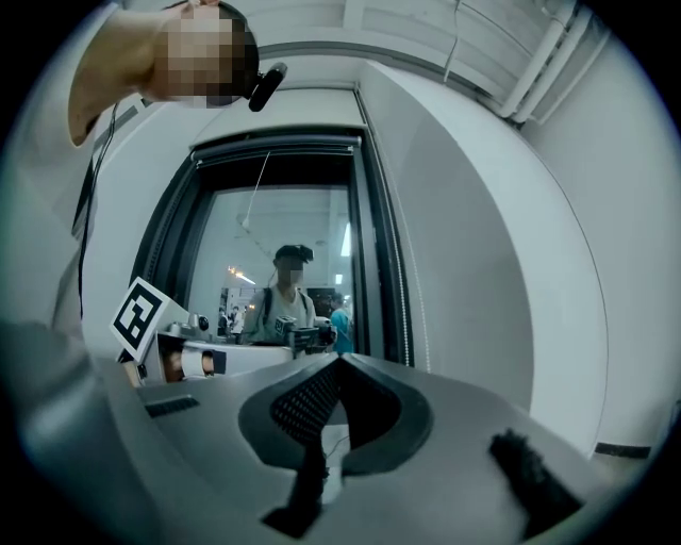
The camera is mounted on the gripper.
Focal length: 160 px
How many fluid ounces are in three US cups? Three US cups contain 24 US fluid ounces.
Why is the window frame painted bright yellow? The window frame isn't yellow; it's dark, close to black.
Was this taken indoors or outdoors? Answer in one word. Indoors
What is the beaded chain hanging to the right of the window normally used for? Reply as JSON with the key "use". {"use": "raising and lowering a window blind"}
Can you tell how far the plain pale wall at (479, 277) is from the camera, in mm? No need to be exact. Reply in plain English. Close to 146 mm.
